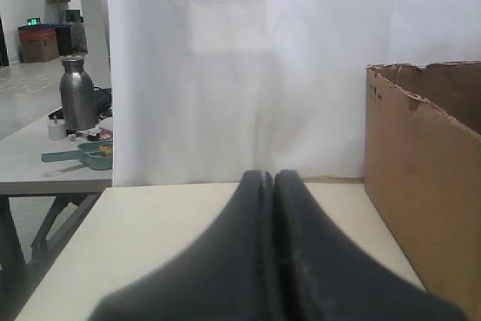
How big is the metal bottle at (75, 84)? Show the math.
True size ≈ 16.9 cm
Edges: (72, 57), (82, 129)
Apparent size = √((82 − 72)² + (129 − 57)²) = 73 px
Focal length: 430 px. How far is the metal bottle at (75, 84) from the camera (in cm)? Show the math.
Depth = focal length × true size ÷ apparent size = 430 × 16.9 ÷ 73 = 99.5 cm
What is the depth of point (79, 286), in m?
0.47
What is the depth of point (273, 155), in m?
0.69
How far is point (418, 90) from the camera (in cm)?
61.0
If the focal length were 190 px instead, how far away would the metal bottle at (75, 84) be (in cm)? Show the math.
Depth = focal length × true size ÷ apparent size = 190 × 16.9 ÷ 73 = 44.0 cm
